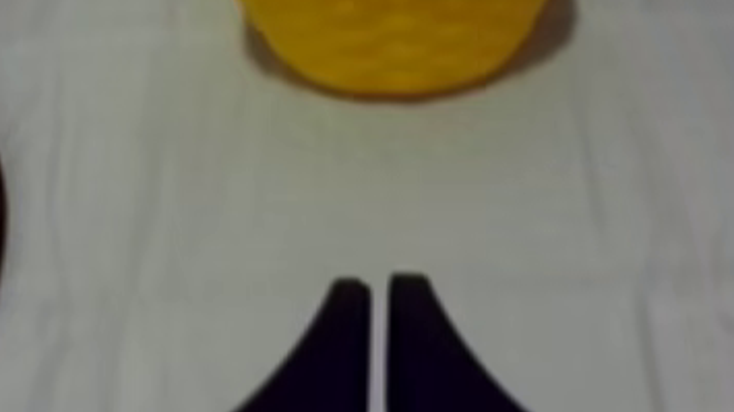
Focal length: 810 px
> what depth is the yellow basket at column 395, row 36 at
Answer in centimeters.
Roughly 36.5 cm.
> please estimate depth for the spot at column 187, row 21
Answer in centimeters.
Roughly 46.1 cm.
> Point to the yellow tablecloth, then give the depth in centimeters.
Yellow tablecloth not visible.
